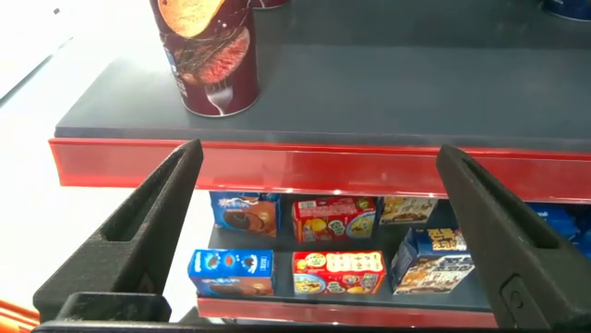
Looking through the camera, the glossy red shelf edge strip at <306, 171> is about 9.5 inches away.
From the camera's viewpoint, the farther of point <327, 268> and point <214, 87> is point <327, 268>.
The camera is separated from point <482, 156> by 8.8 inches.
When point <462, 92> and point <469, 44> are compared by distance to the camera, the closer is point <462, 92>.
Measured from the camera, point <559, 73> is 11.4 inches away.
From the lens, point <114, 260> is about 2.9 inches away.
